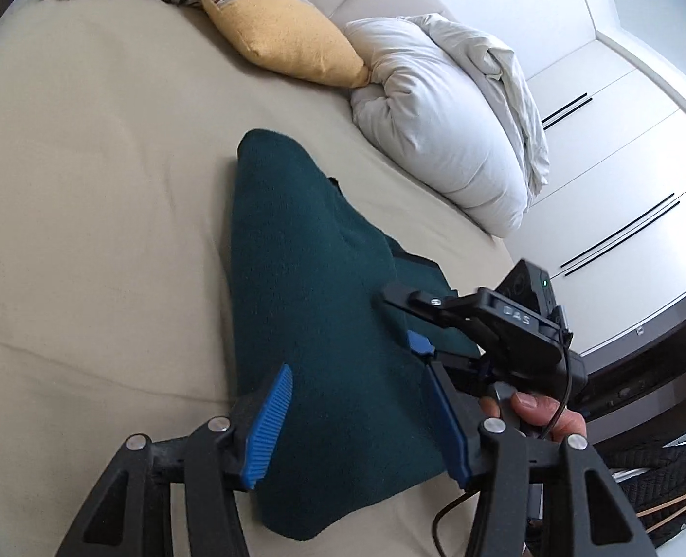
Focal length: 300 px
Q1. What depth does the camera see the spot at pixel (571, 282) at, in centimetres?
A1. 141.9 cm.

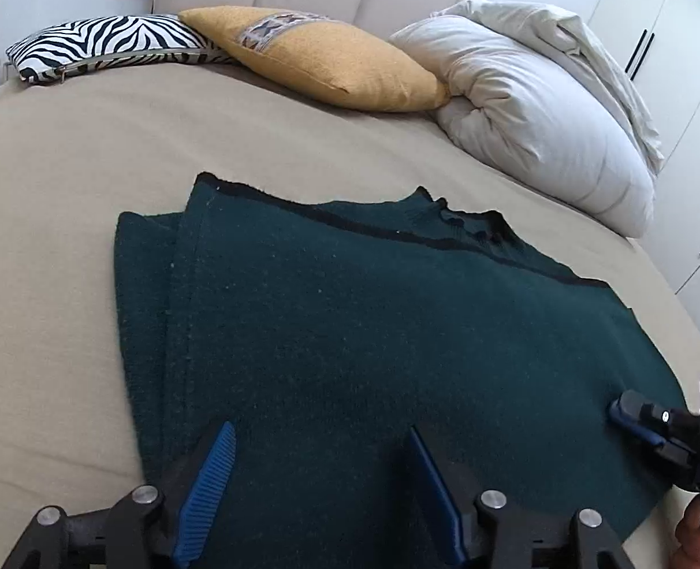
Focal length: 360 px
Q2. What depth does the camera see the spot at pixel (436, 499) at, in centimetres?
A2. 8.3 cm.

